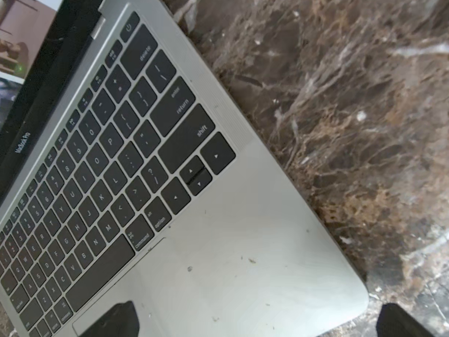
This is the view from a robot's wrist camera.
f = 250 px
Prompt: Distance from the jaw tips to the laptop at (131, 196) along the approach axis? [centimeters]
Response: 7.7 centimeters.

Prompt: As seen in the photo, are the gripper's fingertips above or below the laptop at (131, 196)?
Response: Below.

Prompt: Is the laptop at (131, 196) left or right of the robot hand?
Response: Left.

